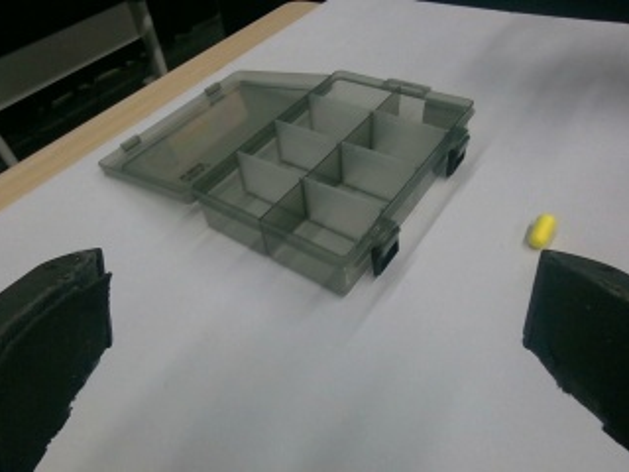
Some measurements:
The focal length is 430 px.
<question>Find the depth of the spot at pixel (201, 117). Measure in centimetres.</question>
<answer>43.4 centimetres</answer>
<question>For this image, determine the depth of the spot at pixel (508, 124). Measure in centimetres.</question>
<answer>39.7 centimetres</answer>
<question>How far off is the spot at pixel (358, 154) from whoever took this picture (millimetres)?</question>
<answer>321 millimetres</answer>
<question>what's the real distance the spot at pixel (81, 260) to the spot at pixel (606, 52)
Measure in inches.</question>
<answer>22.2 inches</answer>
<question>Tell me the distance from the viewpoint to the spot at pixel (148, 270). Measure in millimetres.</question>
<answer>305 millimetres</answer>
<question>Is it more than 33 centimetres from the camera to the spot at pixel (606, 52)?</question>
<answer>yep</answer>
